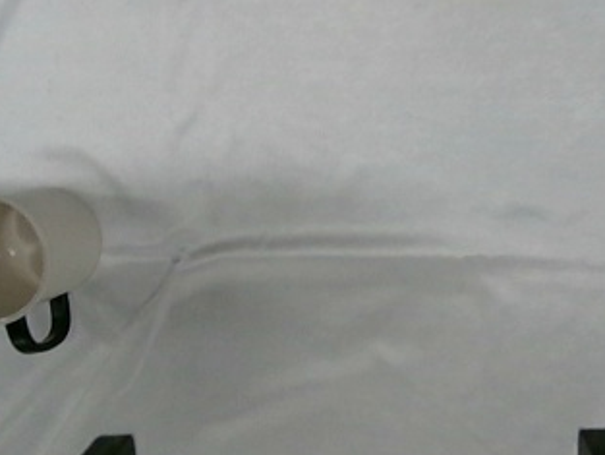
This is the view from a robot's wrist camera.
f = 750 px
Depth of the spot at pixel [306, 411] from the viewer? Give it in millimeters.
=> 624 mm
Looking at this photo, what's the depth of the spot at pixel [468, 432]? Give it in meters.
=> 0.593 m
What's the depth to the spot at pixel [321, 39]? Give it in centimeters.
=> 57.6 cm
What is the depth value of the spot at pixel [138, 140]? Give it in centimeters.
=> 62.6 cm
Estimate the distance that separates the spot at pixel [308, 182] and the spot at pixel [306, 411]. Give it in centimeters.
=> 18.6 cm
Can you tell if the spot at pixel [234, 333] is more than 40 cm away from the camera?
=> yes
